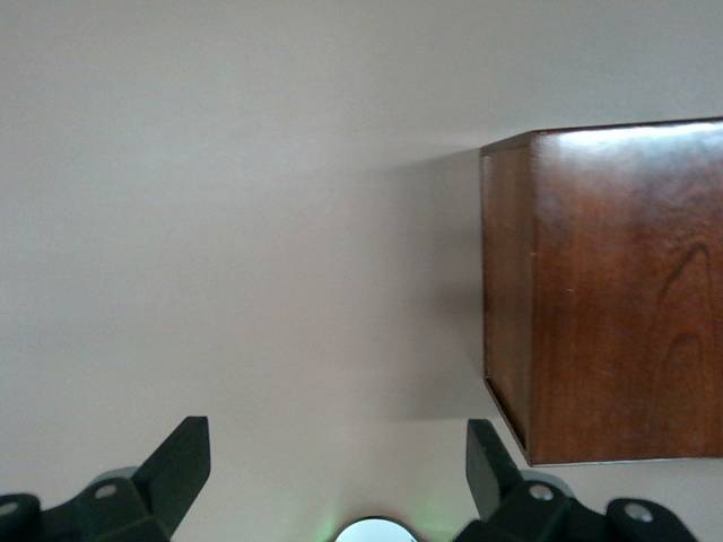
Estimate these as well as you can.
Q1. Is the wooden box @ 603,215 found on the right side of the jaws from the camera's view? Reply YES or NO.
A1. YES.

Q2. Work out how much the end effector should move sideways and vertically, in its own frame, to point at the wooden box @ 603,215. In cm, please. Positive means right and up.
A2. (23.3, 9.7)

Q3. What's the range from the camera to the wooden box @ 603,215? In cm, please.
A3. 40.7

